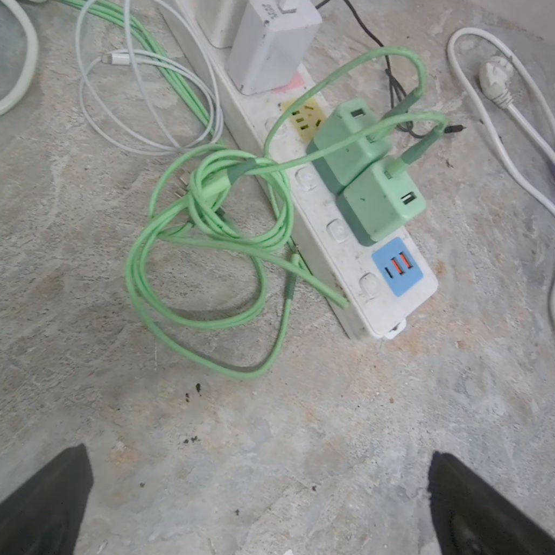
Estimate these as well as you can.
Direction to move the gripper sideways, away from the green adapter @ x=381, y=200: left.
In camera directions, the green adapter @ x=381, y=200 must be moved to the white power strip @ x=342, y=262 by 2.0 centimeters left, 3.7 centimeters down and 2.2 centimeters forward.
